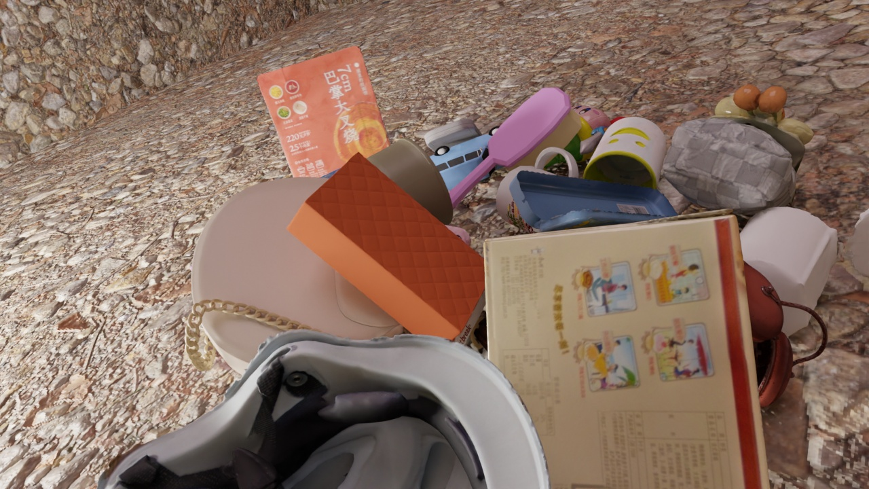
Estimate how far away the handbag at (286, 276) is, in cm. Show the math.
Edges: (185, 329), (401, 329)
Physical size parallel to the image plane ≈ 21.6 cm
Size in the image = 401 − 185 = 216 px
Focal length ≈ 620 px
Distance = focal length × physical size / size in the image = 620 × 21.6 / 216 = 62.0 cm
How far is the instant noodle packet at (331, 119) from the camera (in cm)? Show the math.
Edges: (303, 61), (339, 168)
Physical size parallel to the image plane ≈ 17.4 cm
Size in the image = √((339 − 303)² + (168 − 61)²) = 113 px
Distance = focal length × physical size / size in the image = 620 × 17.4 / 113 = 95.5 cm
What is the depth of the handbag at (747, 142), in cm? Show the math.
Edges: (667, 151), (805, 150)
Physical size parallel to the image plane ≈ 13.2 cm
Size in the image = √((805 − 667)² + (151 − 150)²) = 138 px
Distance = focal length × physical size / size in the image = 620 × 13.2 / 138 = 59.3 cm
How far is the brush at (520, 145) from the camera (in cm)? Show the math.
Edges: (449, 194), (571, 105)
Physical size parallel to the image plane ≈ 20.4 cm
Size in the image = √((571 − 449)² + (194 − 105)²) = 151 px
Distance = focal length × physical size / size in the image = 620 × 20.4 / 151 = 83.8 cm
